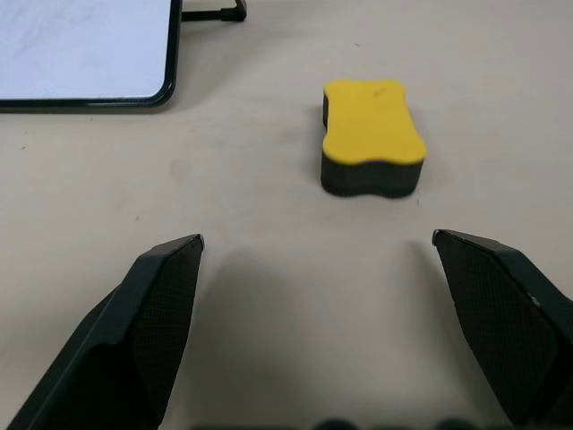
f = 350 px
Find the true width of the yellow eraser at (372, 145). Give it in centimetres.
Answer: 3.3
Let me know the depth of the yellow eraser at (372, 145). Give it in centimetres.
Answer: 12.1
